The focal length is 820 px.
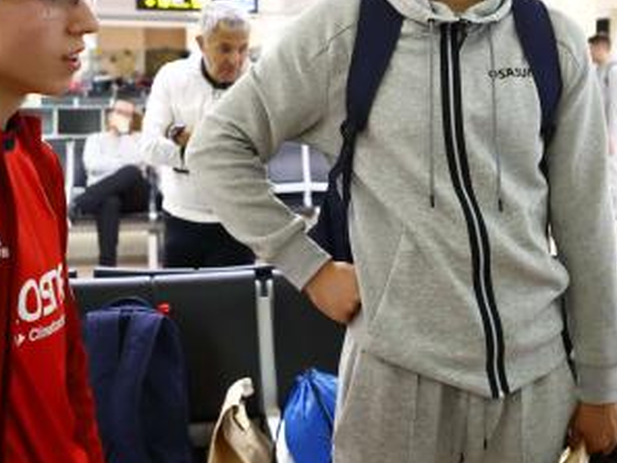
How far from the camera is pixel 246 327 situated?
2.81 m

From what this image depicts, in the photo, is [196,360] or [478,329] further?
[196,360]

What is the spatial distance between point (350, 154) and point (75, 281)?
1.51 metres

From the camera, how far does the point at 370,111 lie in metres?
1.56

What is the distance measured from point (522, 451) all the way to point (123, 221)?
5.72 meters

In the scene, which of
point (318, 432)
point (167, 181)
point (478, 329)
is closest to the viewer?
point (478, 329)

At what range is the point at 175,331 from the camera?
2.57 metres

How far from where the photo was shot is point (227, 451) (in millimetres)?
2481

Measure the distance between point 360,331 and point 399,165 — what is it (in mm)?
325

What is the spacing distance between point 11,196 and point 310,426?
1392 millimetres

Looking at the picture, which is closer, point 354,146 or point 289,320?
point 354,146

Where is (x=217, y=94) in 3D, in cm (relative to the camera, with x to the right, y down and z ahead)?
(-44, -67, 400)

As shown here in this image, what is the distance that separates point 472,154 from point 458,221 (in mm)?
127

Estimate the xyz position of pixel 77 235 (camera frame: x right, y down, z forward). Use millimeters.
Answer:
(-2145, 18, 7999)

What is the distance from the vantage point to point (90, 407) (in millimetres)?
1603

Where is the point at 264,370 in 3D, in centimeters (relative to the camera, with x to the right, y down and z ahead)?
(-14, 45, 279)

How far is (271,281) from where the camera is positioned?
2.84 m

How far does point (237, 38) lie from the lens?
12.6 feet

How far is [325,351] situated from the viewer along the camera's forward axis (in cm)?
284

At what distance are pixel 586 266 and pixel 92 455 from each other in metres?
1.00

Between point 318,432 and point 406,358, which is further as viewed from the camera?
point 318,432

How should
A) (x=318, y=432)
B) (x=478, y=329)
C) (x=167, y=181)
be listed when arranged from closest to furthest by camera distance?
(x=478, y=329), (x=318, y=432), (x=167, y=181)

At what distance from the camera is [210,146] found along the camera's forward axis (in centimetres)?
172
